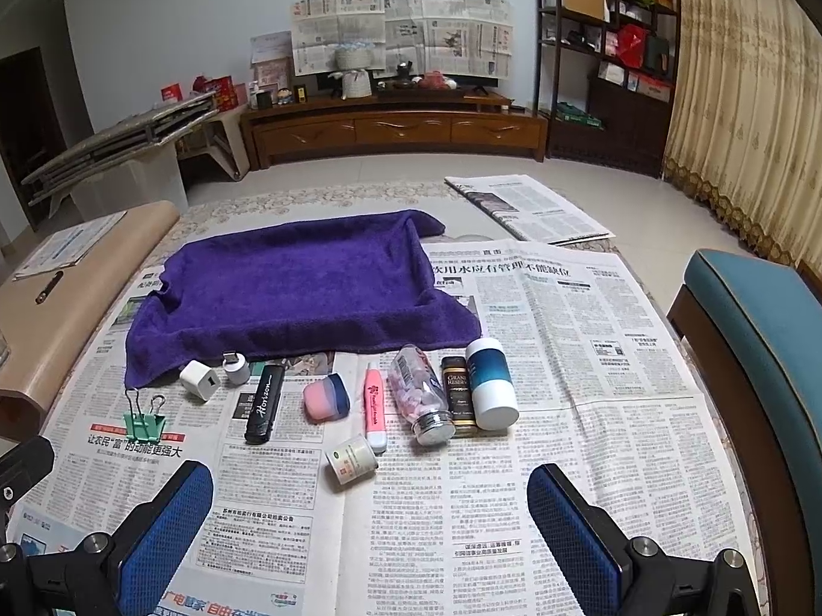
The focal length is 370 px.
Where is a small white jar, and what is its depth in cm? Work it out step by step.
Location: (352, 460)
Edge pixels: (333, 471), (372, 451)
Size in the image = √((372 − 333)² + (471 − 451)²) = 44 px
True size ≈ 3.2 cm
Depth = focal length × true size / size in the image = 370 × 3.2 / 44 = 26.9 cm
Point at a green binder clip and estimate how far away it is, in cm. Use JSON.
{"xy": [145, 424], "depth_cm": 31.1}
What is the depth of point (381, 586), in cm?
21.8
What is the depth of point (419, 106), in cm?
179.3
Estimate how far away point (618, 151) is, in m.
1.83
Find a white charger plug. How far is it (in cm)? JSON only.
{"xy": [199, 380], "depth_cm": 32.0}
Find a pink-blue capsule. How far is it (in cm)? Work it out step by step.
Location: (325, 398)
Edge pixels: (303, 407), (346, 393)
Size in the image = √((346 − 303)² + (407 − 393)²) = 45 px
True size ≈ 3.9 cm
Depth = focal length × true size / size in the image = 370 × 3.9 / 45 = 32.1 cm
